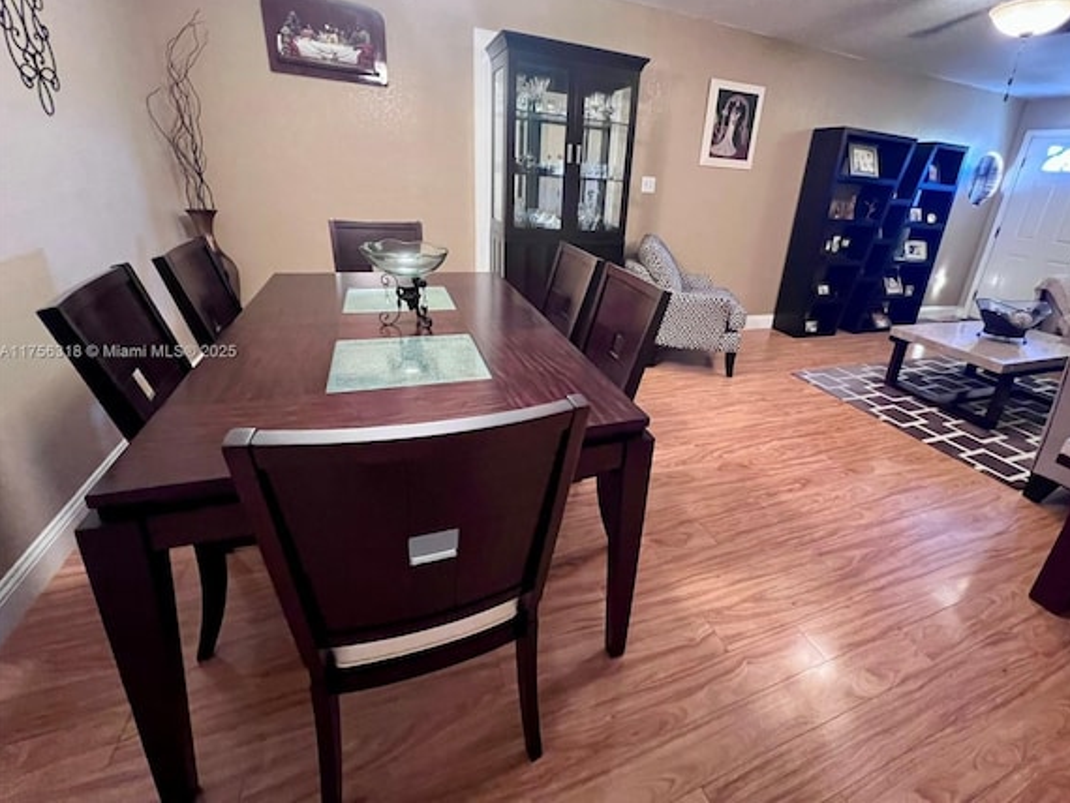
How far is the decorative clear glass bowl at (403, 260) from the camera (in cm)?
146.1
